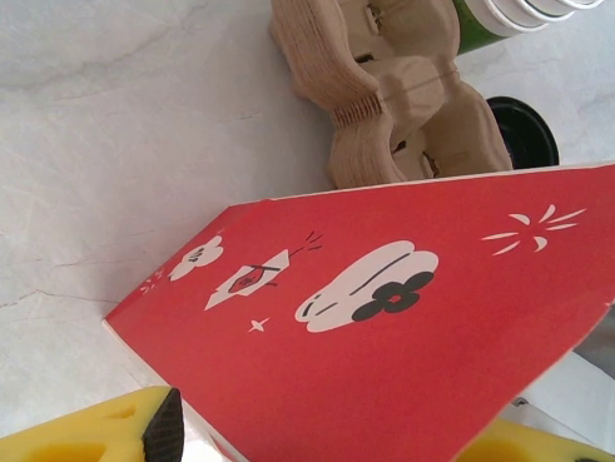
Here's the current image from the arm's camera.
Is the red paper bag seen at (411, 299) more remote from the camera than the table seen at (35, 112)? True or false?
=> False
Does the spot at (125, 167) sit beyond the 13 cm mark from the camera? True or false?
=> True
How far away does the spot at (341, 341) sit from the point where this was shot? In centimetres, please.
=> 11.2
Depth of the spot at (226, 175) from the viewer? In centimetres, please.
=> 32.8
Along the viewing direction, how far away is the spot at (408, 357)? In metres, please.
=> 0.094
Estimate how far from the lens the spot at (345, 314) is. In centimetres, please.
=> 12.1
